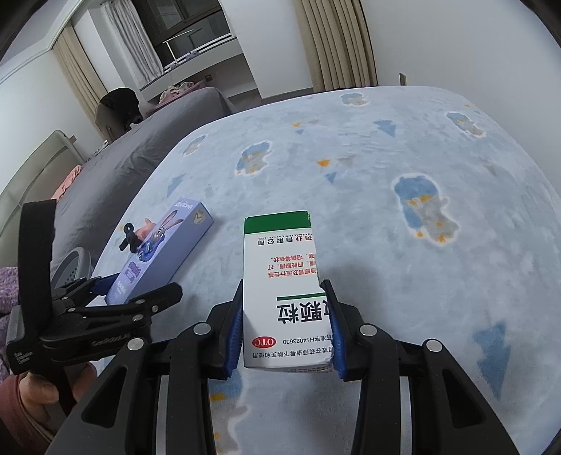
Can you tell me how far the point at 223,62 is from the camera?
196.6 cm

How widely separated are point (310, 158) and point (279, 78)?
6.173 ft

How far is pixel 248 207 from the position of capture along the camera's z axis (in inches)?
9.47

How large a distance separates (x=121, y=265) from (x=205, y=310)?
0.182 metres

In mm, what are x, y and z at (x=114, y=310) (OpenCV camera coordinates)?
(-113, 55, 113)

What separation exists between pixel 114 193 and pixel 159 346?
692mm

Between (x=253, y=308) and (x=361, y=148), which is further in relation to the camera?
(x=361, y=148)

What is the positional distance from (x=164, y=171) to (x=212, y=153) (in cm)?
12.1

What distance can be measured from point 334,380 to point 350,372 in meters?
0.070

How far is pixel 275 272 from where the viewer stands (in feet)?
0.334

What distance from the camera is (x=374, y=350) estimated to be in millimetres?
62

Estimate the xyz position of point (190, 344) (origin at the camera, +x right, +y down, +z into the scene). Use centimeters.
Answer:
(-3.1, 4.0, 6.5)

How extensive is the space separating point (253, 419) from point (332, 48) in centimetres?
194.2

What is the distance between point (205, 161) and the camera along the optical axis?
359 mm

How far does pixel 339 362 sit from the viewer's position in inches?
2.58

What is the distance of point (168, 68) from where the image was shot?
6.849 feet

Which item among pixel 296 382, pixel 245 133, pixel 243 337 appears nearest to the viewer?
pixel 243 337

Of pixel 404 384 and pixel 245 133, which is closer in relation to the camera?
pixel 404 384

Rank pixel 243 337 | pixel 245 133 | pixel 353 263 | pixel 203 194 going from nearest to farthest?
pixel 243 337
pixel 353 263
pixel 203 194
pixel 245 133

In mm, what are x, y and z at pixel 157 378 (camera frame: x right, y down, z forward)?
(-46, 55, 59)

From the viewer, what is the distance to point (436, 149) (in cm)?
21.2

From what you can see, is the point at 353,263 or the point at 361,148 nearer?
the point at 353,263

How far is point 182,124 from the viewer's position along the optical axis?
82.3cm
